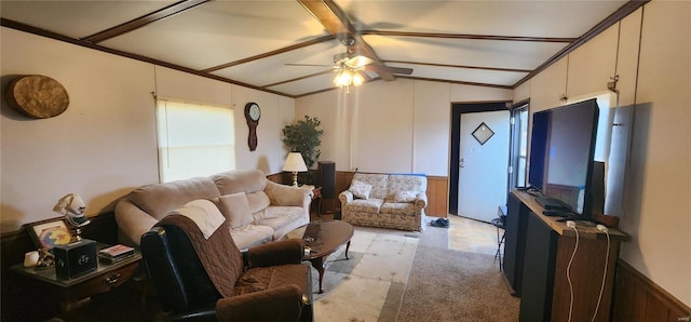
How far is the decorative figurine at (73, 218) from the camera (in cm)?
210.0
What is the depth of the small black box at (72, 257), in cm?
183.0
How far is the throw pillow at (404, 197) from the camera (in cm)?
481.8
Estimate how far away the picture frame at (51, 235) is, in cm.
214.1
